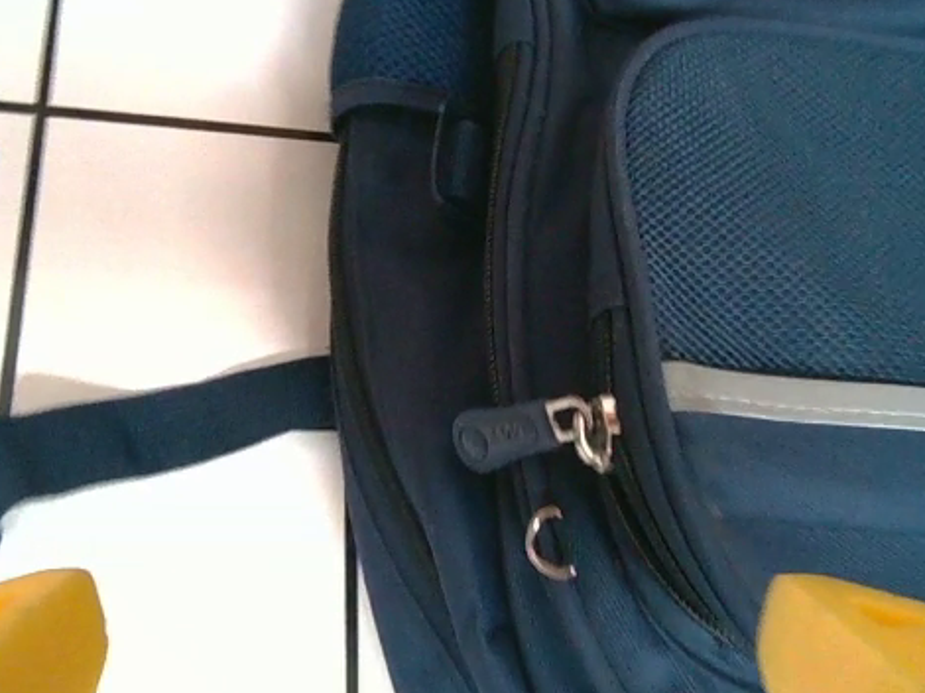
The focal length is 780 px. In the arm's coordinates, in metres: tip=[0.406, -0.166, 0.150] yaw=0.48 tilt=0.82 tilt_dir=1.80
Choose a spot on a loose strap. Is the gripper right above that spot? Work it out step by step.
Loose strap: at (115, 461)
Where the gripper would land: (302, 595)
Offset right in the picture ~ -0.055 m
Offset up in the picture ~ 0.034 m
Picture right, in the arm's axes = (cos(yaw), sin(yaw)) = (cos(0.48), sin(0.48)) = (0.887, 0.462)
Picture up, in the arm's axes = (-sin(yaw), cos(yaw)) = (-0.462, 0.887)
Move = offset right * picture right + offset up * picture up = -0.055 * (0.887, 0.462) + 0.034 * (-0.462, 0.887) = (-0.064, 0.005) m
Target = tip + move = (0.406, -0.166) + (-0.064, 0.005) = (0.342, -0.161) m
Length of the move = sqrt((-0.064)**2 + 0.005**2) = 0.064 m
Lined up (within 0.02 m)? 0.064 >= 0.02, so no
